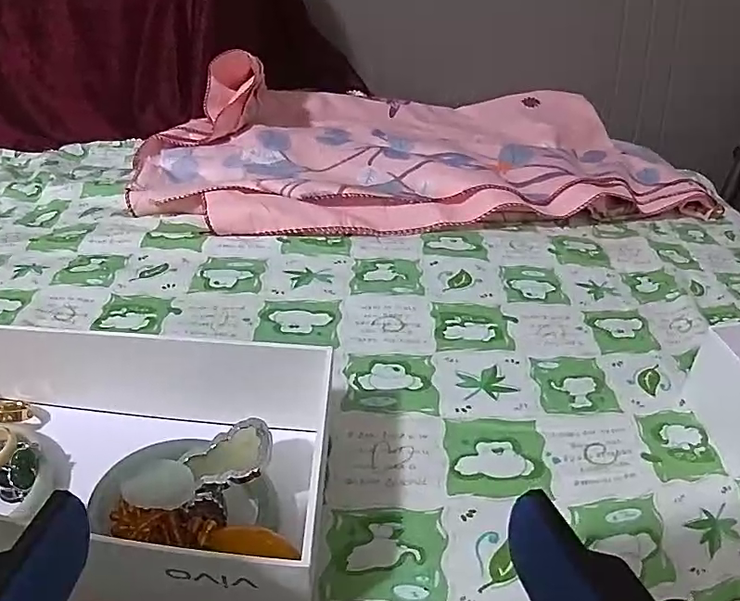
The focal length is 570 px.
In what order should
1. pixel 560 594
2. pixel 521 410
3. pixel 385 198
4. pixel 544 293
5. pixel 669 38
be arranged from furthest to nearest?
pixel 669 38
pixel 385 198
pixel 544 293
pixel 521 410
pixel 560 594

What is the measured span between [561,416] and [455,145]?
1.191ft

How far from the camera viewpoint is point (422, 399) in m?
0.257

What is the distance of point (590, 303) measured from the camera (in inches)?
13.37

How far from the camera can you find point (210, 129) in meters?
0.523

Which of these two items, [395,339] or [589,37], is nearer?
[395,339]

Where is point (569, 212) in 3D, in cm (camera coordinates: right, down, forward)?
(15.6, -6.9, 42.1)

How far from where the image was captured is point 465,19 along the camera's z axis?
68.8 centimetres

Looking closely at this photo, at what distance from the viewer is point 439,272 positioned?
354 mm

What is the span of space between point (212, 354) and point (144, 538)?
76 mm

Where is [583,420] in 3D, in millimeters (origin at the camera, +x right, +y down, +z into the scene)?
(101, 54, 249)

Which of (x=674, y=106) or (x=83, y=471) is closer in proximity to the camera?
(x=83, y=471)

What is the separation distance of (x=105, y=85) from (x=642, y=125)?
70.4cm

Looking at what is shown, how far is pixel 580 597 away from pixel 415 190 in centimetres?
37.5

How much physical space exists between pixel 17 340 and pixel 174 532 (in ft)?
0.390

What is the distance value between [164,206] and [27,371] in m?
0.203

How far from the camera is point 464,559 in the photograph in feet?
0.602

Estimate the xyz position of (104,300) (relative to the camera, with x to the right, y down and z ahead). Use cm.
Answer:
(-15.7, -0.2, 31.3)

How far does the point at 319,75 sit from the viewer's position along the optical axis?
2.304 feet

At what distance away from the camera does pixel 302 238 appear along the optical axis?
37.9cm

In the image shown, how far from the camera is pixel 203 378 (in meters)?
0.218

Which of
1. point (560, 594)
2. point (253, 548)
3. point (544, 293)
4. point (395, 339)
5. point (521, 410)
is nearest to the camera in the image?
point (560, 594)
